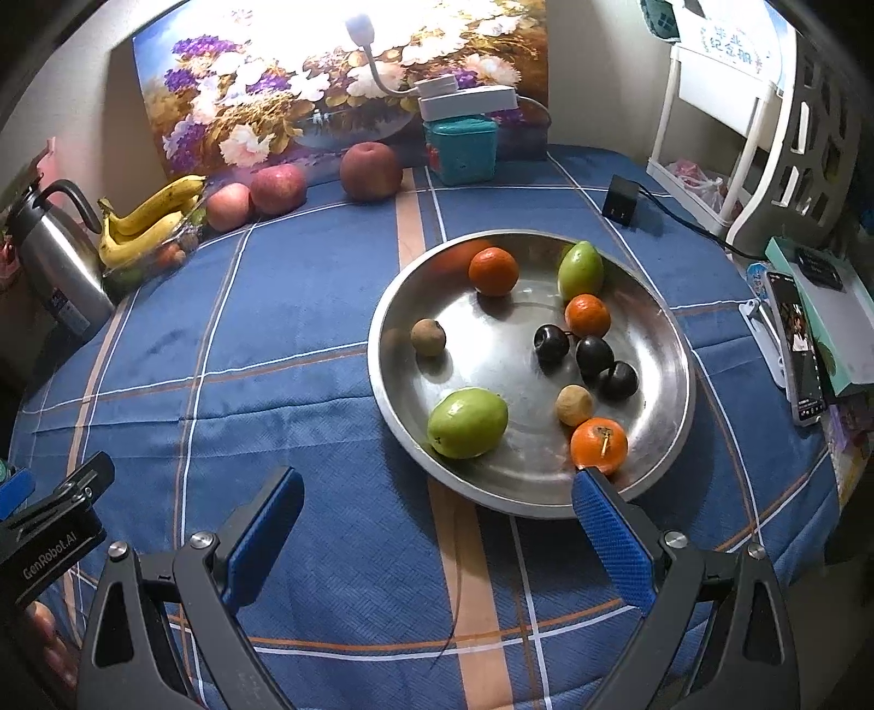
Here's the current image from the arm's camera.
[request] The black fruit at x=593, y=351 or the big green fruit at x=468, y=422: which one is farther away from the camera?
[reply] The black fruit
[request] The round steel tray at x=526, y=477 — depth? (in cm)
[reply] 19.6 cm
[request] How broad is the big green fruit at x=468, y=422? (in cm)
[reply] 4.5 cm
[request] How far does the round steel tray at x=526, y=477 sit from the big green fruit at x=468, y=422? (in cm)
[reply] 5.7 cm
